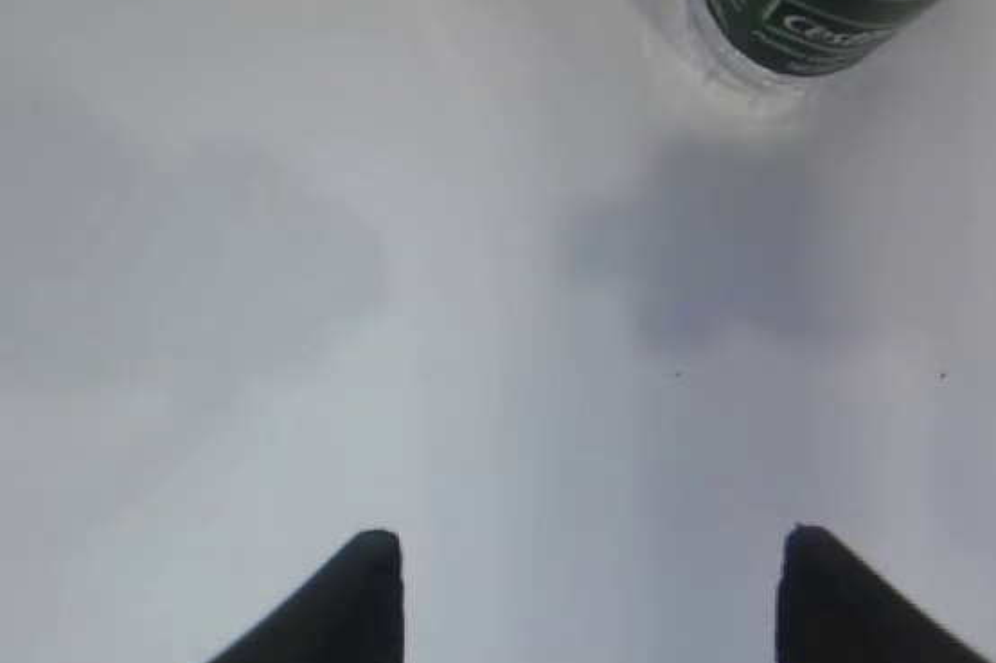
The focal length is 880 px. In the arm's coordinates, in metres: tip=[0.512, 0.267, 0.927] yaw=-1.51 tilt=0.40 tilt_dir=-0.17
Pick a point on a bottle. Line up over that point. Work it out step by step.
Bottle: at (784, 20)
Spot straight below the gripper: (536, 474)
Error right in the picture ~ 0.055 m
Error up in the picture ~ 0.116 m
Picture right, in the arm's axes = (cos(yaw), sin(yaw)) = (cos(-1.51), sin(-1.51)) = (0.061, -0.998)
Picture up, in the arm's axes = (-sin(yaw), cos(yaw)) = (0.998, 0.061)
Move = error right * picture right + error up * picture up = 0.055 * (0.061, -0.998) + 0.116 * (0.998, 0.061) = (0.119, -0.048) m
Target = tip + move = (0.512, 0.267) + (0.119, -0.048) = (0.631, 0.219) m
Distance to move = sqrt(0.119**2 + (-0.048)**2) = 0.128 m
Already lined up (within 0.02 m)? 0.128 >= 0.02, so no
